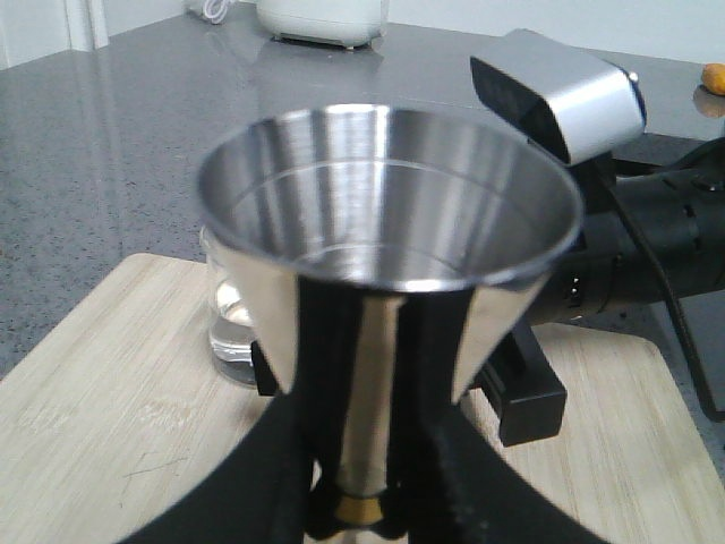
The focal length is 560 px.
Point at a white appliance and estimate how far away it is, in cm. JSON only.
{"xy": [324, 17], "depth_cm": 85.8}
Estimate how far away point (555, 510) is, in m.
0.065
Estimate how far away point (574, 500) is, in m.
0.199
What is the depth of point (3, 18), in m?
0.617
